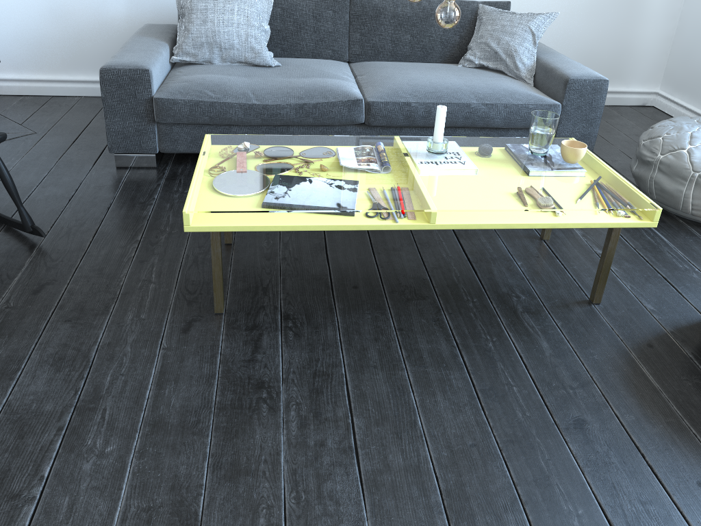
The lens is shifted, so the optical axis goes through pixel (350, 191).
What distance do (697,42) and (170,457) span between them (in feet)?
12.8

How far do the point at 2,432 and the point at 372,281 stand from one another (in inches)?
45.1

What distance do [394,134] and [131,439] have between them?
185 centimetres

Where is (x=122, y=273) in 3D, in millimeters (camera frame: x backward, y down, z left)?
(-2050, 280, 774)

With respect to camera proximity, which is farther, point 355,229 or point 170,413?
point 355,229

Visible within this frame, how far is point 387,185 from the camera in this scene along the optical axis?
38.3 feet

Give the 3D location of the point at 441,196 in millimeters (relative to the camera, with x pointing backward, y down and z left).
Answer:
(-11477, 97, -1740)

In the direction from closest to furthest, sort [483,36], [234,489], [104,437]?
[234,489] → [104,437] → [483,36]

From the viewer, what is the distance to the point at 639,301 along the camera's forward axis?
206 cm

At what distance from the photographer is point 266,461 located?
1.39m

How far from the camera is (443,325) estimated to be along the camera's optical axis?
1.89 meters

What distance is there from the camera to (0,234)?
7.33 ft

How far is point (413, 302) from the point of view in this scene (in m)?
1.99

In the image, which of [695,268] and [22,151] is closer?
[695,268]

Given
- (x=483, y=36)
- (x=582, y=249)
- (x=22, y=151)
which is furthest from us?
(x=483, y=36)

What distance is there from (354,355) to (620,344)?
2.71 ft

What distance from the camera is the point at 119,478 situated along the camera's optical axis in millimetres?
1334

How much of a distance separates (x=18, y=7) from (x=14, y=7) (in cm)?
2

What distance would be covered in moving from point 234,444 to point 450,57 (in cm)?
261

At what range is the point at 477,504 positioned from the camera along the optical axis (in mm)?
1325

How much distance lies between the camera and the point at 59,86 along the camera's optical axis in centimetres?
373

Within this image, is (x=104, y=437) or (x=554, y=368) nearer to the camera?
(x=104, y=437)

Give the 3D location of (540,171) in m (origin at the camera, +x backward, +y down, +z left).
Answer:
(-11.34, -0.37, -3.57)
